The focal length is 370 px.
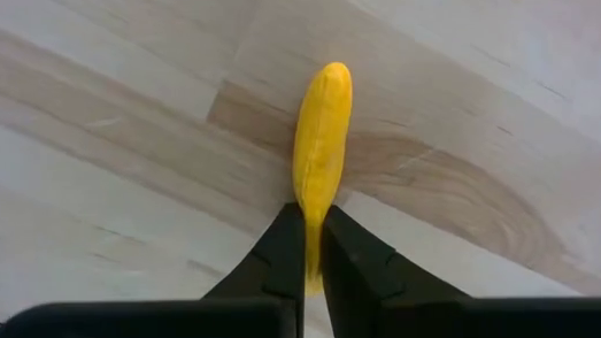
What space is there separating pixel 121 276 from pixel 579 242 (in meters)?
0.147

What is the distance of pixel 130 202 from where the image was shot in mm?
109

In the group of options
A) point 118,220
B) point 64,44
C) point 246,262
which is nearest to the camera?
point 246,262

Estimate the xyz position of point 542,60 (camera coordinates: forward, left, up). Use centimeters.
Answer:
(10.0, -6.4, 2.9)

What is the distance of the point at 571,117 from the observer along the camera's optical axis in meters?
0.107

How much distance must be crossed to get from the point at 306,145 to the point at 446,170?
4.3cm

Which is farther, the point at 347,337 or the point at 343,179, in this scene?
the point at 343,179

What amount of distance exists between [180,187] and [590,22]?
0.117 meters

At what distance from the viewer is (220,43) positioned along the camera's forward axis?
0.305 feet

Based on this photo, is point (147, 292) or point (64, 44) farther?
point (147, 292)

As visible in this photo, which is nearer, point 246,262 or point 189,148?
point 246,262

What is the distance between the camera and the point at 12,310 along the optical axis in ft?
0.400

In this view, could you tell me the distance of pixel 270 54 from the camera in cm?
9.5

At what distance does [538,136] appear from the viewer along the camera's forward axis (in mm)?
108

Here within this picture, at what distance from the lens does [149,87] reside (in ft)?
0.316

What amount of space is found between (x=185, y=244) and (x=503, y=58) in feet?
0.342

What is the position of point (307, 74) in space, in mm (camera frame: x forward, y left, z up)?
(97, -2, 25)

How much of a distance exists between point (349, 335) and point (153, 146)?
2.73 inches

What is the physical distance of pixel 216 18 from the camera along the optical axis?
9.1 cm

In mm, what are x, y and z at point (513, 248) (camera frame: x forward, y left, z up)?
(123, -68, -25)

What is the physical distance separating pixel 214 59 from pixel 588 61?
3.88 inches

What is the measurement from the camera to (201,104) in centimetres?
9.9

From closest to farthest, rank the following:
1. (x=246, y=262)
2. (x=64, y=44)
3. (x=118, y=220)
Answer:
(x=246, y=262) → (x=64, y=44) → (x=118, y=220)
